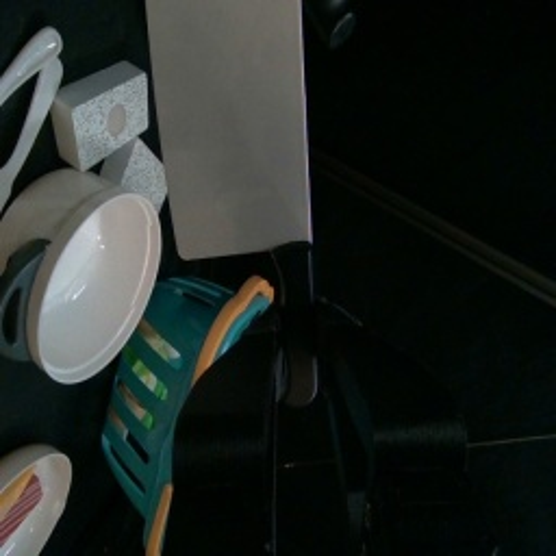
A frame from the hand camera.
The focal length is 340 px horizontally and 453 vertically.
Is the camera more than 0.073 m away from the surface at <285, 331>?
Yes.
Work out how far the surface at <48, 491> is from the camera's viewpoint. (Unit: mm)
Roughly 340 mm.
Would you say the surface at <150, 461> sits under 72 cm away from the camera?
Yes.
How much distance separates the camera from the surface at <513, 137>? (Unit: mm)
Roughly 353 mm.
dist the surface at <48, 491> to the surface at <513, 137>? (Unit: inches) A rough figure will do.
Roughly 22 in.
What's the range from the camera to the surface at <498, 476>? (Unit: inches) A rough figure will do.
Roughly 19 in.
